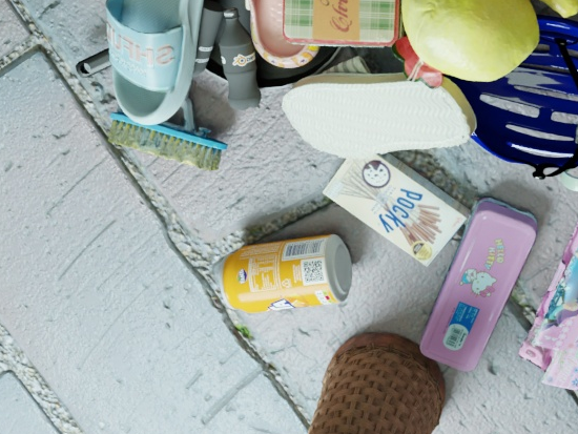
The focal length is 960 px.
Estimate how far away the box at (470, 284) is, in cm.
110.4
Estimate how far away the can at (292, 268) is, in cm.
112.8
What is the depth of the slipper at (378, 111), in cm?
98.6
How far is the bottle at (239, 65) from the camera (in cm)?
103.6
